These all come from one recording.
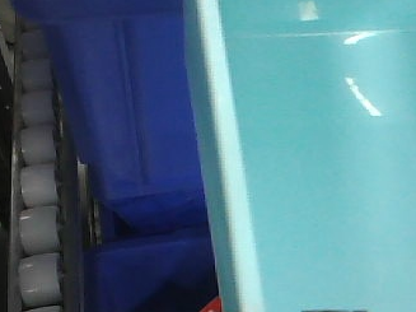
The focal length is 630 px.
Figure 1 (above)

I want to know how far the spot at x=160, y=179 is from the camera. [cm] It's about 46.4 cm away.
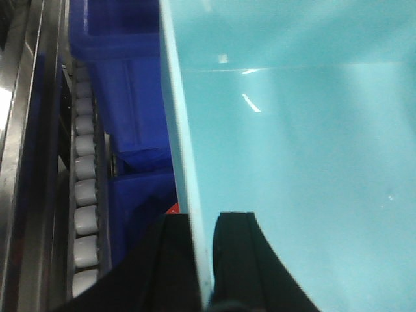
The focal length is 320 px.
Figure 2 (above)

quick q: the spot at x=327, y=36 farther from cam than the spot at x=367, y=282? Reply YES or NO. YES.
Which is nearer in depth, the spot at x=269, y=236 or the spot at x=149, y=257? The spot at x=149, y=257 is closer.
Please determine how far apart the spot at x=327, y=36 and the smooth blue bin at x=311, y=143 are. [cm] Roughly 7.9 cm in a straight line.
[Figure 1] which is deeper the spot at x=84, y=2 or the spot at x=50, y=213 The spot at x=50, y=213, by depth.
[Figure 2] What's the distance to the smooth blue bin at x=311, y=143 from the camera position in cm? Close to 23.1 cm.
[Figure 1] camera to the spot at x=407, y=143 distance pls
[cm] 22.5 cm from the camera.
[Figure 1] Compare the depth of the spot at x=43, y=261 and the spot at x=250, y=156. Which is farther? The spot at x=43, y=261 is deeper.
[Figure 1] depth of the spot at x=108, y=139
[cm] 41.1 cm from the camera.
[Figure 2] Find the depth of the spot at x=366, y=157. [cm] The camera is 23.5 cm from the spot at x=366, y=157.
